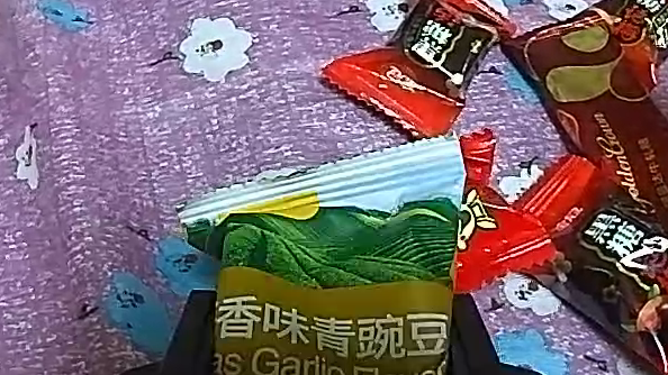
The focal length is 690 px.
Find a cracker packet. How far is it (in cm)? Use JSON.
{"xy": [340, 259], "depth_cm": 11.3}
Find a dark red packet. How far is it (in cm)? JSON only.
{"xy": [415, 78], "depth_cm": 19.0}
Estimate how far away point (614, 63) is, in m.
0.189
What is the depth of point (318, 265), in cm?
11.3
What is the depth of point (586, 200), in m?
0.160
